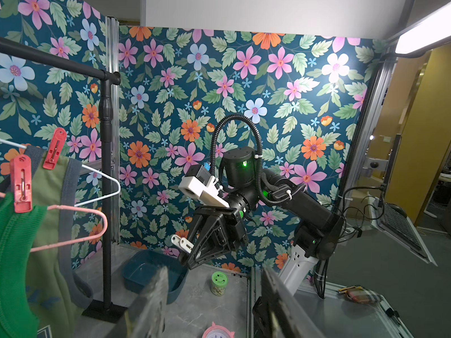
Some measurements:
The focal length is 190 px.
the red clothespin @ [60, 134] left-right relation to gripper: left
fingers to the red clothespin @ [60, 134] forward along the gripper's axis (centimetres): 19
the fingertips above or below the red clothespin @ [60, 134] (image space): below
